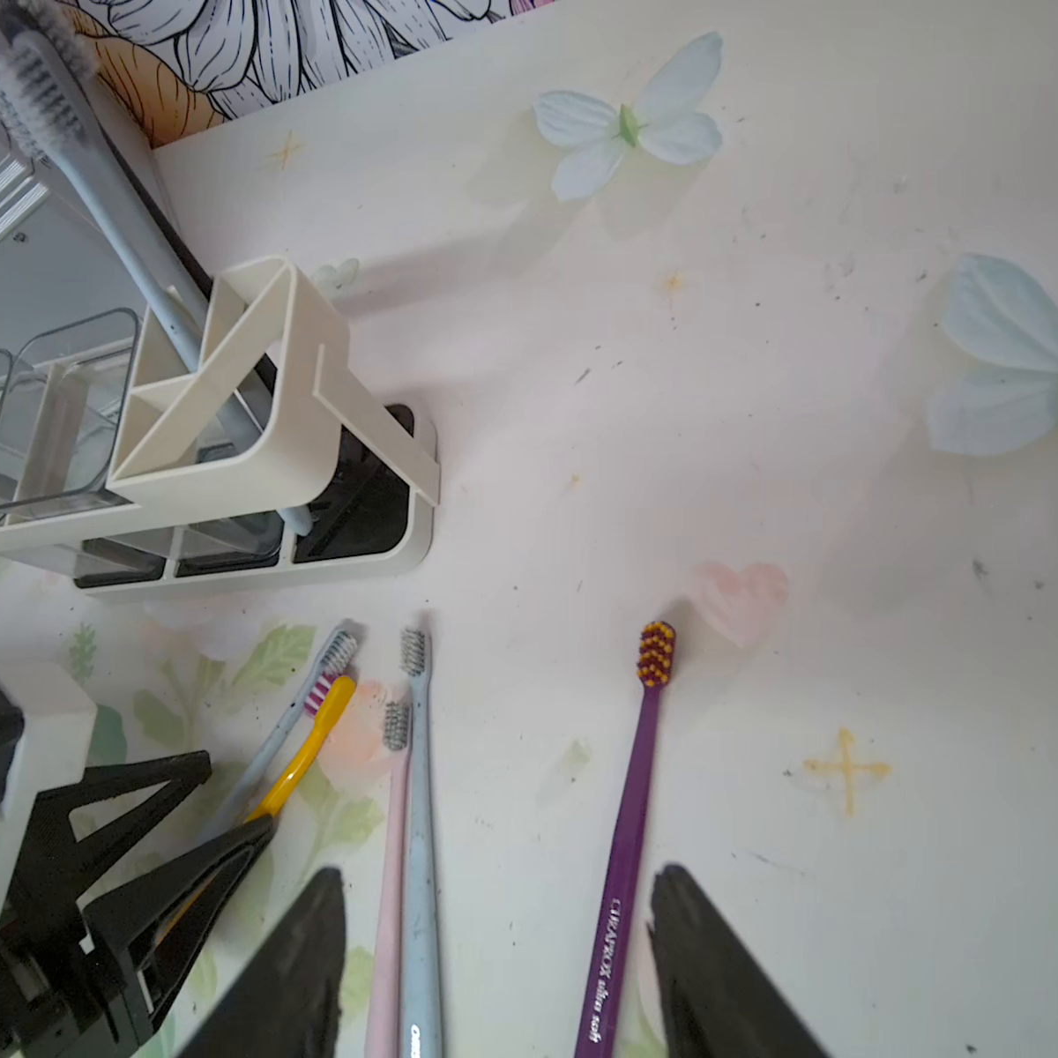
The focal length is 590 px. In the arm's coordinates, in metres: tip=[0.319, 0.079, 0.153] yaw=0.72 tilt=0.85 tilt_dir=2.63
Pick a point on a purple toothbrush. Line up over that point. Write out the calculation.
Purple toothbrush: at (638, 784)
Spot straight below the gripper: (636, 822)
Gap right in the picture ≈ 0.001 m
Gap up in the picture ≈ 0.012 m
Picture right, in the arm's axes = (cos(yaw), sin(yaw)) = (cos(0.72), sin(0.72)) = (0.752, 0.659)
Picture up, in the arm's axes = (-sin(yaw), cos(yaw)) = (-0.659, 0.752)
Move = gap right * picture right + gap up * picture up = 0.001 * (0.752, 0.659) + 0.012 * (-0.659, 0.752) = (-0.007, 0.010) m
Goal = tip + move = (0.319, 0.079) + (-0.007, 0.010) = (0.312, 0.089) m
Distance to move = sqrt((-0.007)^2 + 0.010^2) = 0.012 m
Already lined up (within 0.02 m)? 0.012 < 0.02, so yes
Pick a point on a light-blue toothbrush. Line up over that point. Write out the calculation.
Light-blue toothbrush: at (420, 945)
Spot straight below the gripper: (636, 822)
Gap right in the picture ≈ -0.088 m
Gap up in the picture ≈ -0.045 m
Picture right, in the arm's axes = (cos(yaw), sin(yaw)) = (cos(0.72), sin(0.72)) = (0.752, 0.659)
Picture up, in the arm's axes = (-sin(yaw), cos(yaw)) = (-0.659, 0.752)
Move = gap right * picture right + gap up * picture up = -0.088 * (0.752, 0.659) + (-0.045) * (-0.659, 0.752) = (-0.037, -0.092) m
Goal = tip + move = (0.319, 0.079) + (-0.037, -0.092) = (0.282, -0.013) m
Distance to move = sqrt((-0.037)^2 + (-0.092)^2) = 0.099 m
Already lined up (within 0.02 m)? 0.099 >= 0.02, so no
